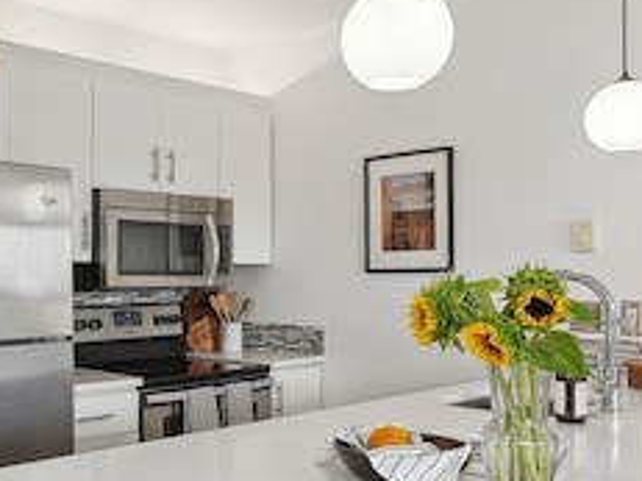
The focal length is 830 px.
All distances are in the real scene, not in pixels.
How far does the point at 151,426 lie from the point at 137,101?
55.7 inches

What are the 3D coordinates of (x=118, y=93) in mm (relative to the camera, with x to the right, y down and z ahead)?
(-869, -625, 3445)

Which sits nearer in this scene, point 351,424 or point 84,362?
point 351,424

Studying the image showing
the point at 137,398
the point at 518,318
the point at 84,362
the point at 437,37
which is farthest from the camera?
the point at 84,362

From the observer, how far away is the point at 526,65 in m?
3.44

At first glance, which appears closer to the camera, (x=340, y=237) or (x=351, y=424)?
(x=351, y=424)

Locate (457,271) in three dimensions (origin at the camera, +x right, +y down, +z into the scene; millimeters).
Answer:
(523, 133, 3567)

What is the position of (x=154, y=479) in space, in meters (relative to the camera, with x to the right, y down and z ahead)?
(-0.30, 0.42, 1.41)

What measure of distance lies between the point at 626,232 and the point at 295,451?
189cm

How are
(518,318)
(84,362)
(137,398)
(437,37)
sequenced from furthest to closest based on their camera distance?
1. (84,362)
2. (137,398)
3. (437,37)
4. (518,318)

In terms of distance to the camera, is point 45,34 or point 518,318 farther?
point 45,34

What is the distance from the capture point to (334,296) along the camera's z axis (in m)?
3.91

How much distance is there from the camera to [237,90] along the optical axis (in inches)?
167

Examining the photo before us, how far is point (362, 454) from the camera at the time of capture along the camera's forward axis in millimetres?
1423

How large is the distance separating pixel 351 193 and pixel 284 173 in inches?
16.4

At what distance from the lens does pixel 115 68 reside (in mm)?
3440

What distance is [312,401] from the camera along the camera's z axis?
3.86 meters

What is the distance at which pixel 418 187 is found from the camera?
3.67 m

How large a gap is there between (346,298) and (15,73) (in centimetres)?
177

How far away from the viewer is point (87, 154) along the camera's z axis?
130 inches

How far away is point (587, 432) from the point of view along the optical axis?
6.93ft

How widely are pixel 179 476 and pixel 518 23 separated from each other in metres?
2.57

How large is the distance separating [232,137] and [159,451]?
98.6 inches
